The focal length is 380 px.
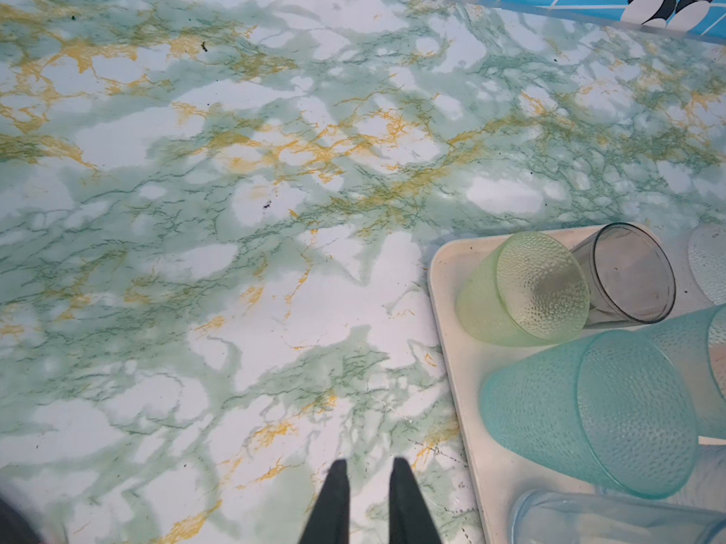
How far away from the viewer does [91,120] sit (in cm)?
29.6

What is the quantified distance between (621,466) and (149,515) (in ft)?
0.874

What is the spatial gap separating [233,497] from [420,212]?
0.250m

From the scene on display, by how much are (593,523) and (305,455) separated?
176mm

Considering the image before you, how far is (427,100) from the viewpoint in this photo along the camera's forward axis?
1.260ft

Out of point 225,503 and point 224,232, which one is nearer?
point 225,503

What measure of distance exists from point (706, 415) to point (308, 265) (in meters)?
0.272

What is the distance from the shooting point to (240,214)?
0.303 meters

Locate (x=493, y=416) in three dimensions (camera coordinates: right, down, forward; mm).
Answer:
(95, 97, 273)

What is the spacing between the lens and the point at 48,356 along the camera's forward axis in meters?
0.246

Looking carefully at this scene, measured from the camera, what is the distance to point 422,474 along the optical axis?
27.8 cm

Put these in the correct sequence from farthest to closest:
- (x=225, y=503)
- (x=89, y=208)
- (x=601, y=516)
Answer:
(x=89, y=208) > (x=225, y=503) > (x=601, y=516)

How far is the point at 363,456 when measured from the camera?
0.894 feet

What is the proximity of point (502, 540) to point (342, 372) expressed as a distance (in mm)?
160

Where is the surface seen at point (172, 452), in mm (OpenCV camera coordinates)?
(-122, 108, 247)

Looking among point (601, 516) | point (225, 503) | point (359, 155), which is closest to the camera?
point (601, 516)

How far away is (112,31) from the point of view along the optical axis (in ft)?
1.059

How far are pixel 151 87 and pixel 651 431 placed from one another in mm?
416

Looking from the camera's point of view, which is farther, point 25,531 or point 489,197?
point 489,197

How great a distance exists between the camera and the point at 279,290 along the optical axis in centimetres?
29.3

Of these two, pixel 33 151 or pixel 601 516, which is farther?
pixel 33 151

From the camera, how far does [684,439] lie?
202mm

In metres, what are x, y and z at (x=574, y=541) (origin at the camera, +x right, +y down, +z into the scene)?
(0.121, 0.144, 0.218)
